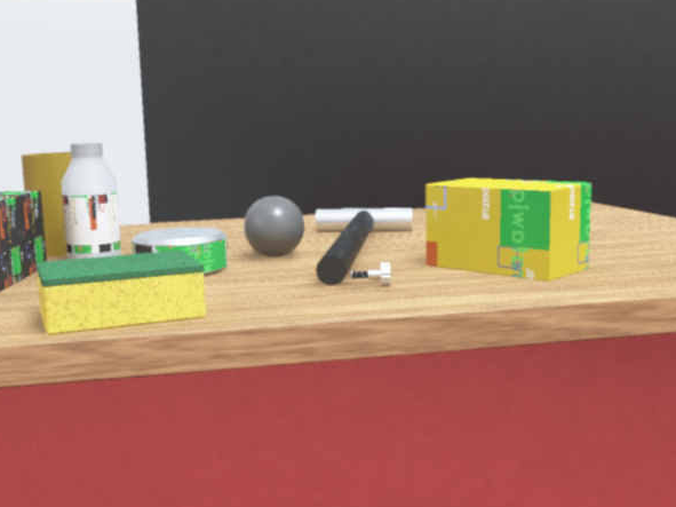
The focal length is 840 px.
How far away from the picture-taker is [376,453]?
7.349 feet

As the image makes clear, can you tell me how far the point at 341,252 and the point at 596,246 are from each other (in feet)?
0.946

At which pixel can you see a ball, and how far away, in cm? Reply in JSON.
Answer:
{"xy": [273, 227], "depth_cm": 79.0}

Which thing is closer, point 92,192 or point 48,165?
point 92,192

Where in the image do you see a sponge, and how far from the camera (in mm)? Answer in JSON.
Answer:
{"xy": [120, 291], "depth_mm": 553}

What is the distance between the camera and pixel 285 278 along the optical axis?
71.4cm

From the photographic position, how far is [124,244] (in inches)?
36.67

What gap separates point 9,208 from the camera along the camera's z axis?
70.8 cm

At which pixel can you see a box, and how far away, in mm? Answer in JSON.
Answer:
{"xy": [509, 227], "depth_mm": 695}

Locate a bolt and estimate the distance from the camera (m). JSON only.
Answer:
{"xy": [375, 274], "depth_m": 0.669}

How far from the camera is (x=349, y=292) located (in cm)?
65.4

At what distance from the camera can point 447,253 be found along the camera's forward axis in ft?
2.429

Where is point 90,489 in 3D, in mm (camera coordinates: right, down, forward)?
(-609, 582, 2039)

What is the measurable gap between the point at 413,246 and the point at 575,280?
220 mm

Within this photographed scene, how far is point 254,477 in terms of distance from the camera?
6.882 ft

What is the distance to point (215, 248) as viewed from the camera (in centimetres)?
73.2

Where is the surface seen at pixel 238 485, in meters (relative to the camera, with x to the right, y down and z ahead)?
(-0.244, 0.571, 2.053)

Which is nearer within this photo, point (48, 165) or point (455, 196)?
point (455, 196)

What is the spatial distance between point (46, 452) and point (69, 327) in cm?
190.1

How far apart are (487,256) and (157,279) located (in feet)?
0.951
